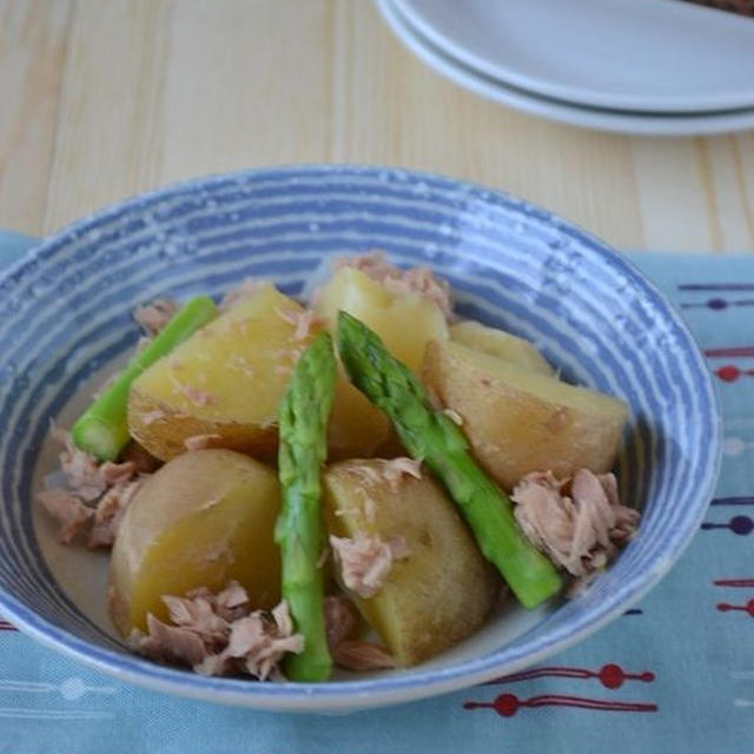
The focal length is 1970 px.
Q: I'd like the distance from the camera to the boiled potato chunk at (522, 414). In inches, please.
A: 19.7 inches, roughly.
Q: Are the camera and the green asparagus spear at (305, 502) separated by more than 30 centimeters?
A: yes
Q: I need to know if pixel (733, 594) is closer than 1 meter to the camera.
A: yes
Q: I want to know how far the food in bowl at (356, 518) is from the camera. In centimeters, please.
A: Looks like 48.0 centimeters.
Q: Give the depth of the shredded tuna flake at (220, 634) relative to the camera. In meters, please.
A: Maybe 0.479 meters.
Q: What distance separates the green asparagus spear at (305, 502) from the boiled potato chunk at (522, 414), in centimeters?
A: Roughly 6.1 centimeters in a straight line.
